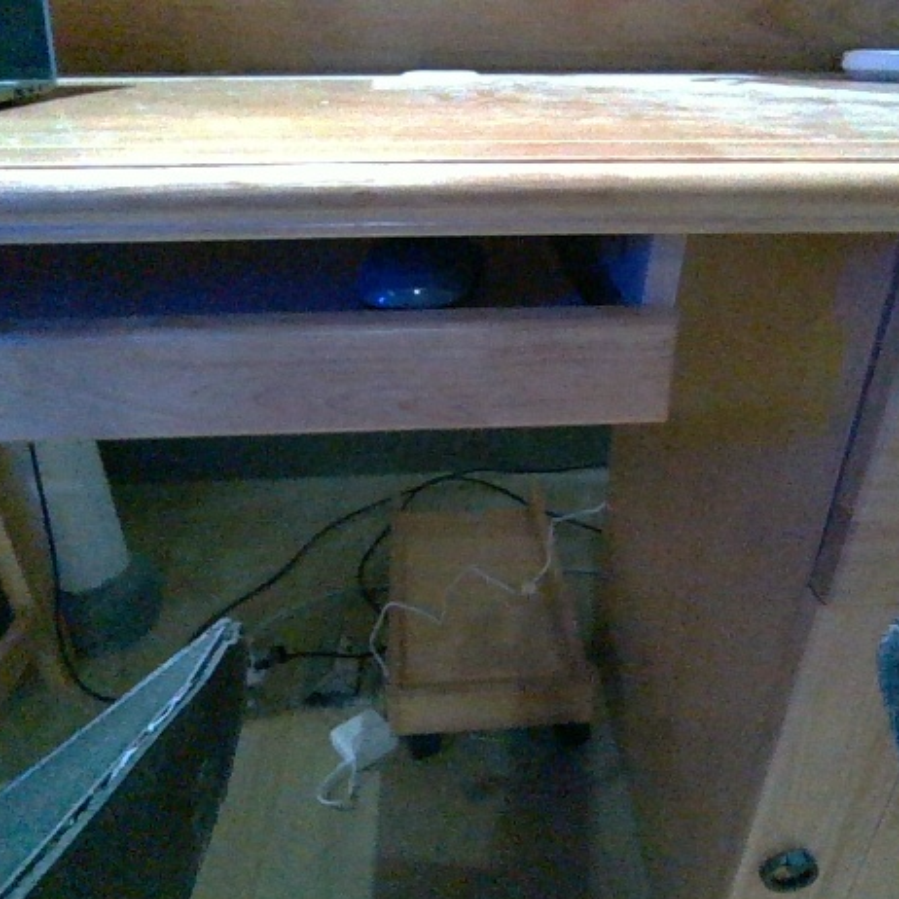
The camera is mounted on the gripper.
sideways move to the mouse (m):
left by 0.042
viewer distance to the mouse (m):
0.319
